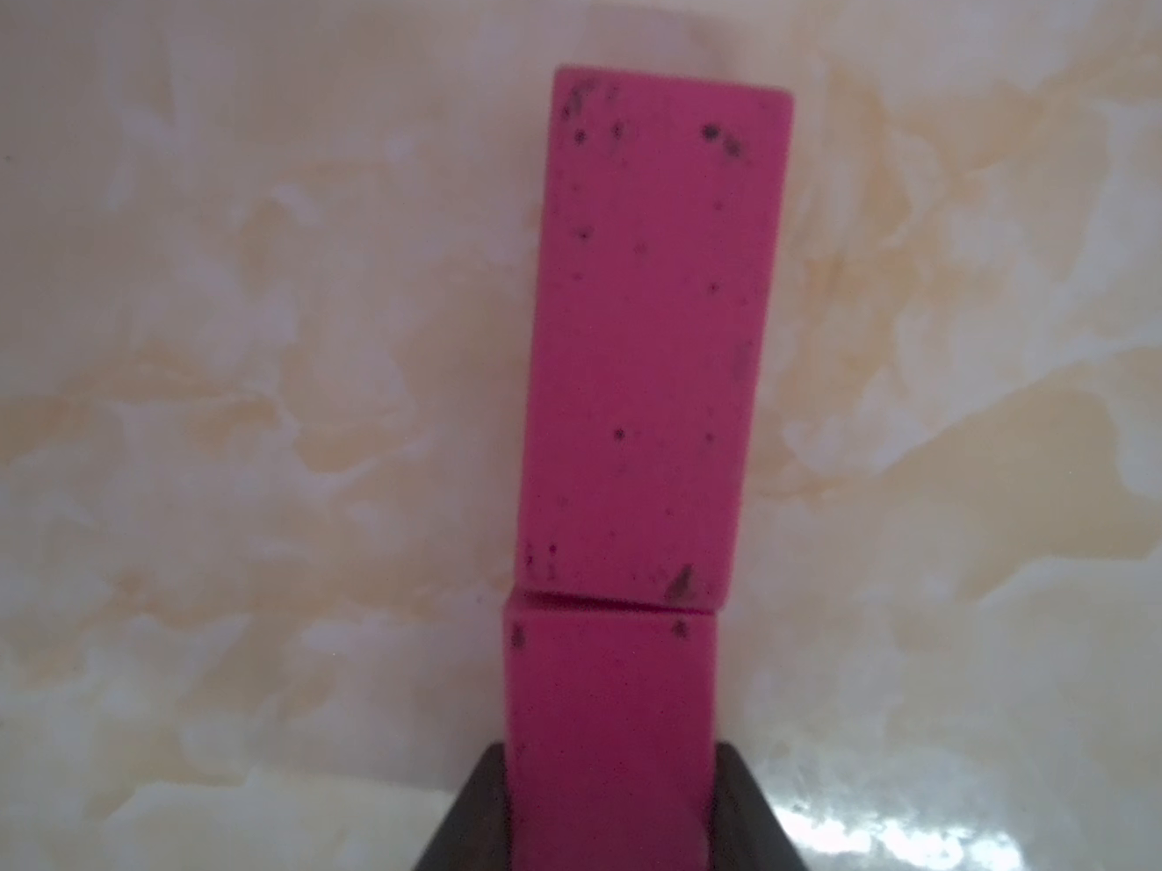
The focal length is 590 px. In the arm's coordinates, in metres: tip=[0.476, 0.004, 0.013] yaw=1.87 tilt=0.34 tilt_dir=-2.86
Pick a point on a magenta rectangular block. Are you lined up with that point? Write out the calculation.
Magenta rectangular block: at (607, 672)
Going straight down, the gripper lands at: (611, 773)
Error right in the image ≈ -0.001 m
Error up in the image ≈ 0.025 m
Image right, in the arm's axes = (cos(yaw), sin(yaw)) = (cos(1.87), sin(1.87)) = (-0.295, 0.956)
Image up, in the arm's axes = (-sin(yaw), cos(yaw)) = (-0.956, -0.295)
Move = error right × image right + error up × image up = -0.001 × (-0.295, 0.956) + 0.025 × (-0.956, -0.295) = (-0.024, -0.008) m
New position = tip + move = (0.476, 0.004) + (-0.024, -0.008) = (0.452, -0.004) m
Distance to move = √((-0.024)² + (-0.008)²) = 0.025 m
Lined up (within 0.02 m)? 0.025 ≥ 0.02, so no
